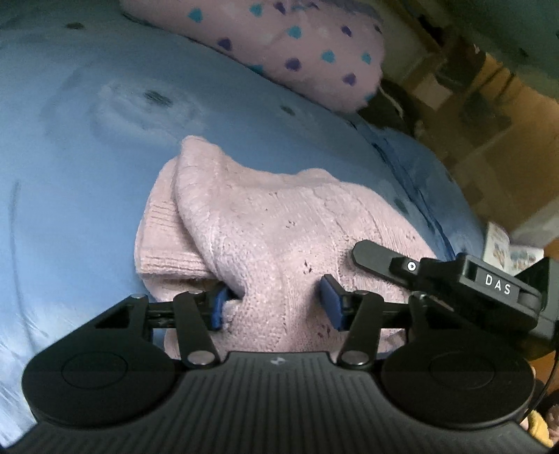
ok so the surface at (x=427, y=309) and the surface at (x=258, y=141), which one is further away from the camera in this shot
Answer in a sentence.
Of the surface at (x=427, y=309) and the surface at (x=258, y=141), the one farther from the camera is the surface at (x=258, y=141).
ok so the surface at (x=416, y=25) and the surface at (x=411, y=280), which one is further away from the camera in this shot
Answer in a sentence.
Of the surface at (x=416, y=25) and the surface at (x=411, y=280), the one farther from the camera is the surface at (x=416, y=25).
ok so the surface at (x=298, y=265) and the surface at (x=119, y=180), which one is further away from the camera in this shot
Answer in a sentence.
Of the surface at (x=298, y=265) and the surface at (x=119, y=180), the one farther from the camera is the surface at (x=119, y=180).
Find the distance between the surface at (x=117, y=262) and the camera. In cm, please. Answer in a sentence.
Seen from the camera, the surface at (x=117, y=262) lies at a depth of 17.3 cm.
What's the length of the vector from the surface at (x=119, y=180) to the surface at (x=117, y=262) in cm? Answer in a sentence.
The surface at (x=117, y=262) lies at a distance from the surface at (x=119, y=180) of about 8.9 cm.
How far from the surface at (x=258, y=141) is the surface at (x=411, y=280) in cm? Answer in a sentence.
distance from the surface at (x=411, y=280) to the surface at (x=258, y=141) is roughly 32.5 cm
